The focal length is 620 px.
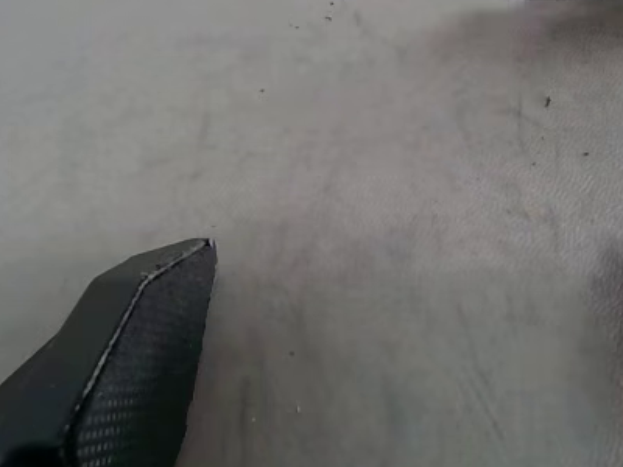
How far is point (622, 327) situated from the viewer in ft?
0.283

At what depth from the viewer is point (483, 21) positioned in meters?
0.129

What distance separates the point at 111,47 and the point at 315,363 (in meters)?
0.083

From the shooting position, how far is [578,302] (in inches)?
3.52

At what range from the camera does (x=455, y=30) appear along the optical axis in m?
0.127

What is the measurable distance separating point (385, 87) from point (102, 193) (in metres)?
0.056

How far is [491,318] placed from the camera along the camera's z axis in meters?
0.089

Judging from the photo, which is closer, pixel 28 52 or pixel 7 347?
pixel 7 347

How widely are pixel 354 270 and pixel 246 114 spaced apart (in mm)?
40

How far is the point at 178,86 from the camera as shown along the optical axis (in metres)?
0.122

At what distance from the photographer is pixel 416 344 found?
8.8 cm

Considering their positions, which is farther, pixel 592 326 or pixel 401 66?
pixel 401 66

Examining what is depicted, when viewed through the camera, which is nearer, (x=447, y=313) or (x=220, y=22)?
(x=447, y=313)

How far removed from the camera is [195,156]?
0.367ft

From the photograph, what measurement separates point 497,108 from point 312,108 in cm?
3.5

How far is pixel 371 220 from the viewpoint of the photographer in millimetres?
101

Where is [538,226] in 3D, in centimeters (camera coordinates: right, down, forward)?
(3.7, -0.1, 9.8)

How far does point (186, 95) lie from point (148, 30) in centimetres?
2.3

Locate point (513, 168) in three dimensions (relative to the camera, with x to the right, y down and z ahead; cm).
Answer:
(3.6, -1.1, 10.5)

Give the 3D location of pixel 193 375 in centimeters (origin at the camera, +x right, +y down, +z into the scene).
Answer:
(-1.6, 1.9, 8.6)

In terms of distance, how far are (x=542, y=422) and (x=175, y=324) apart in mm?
51
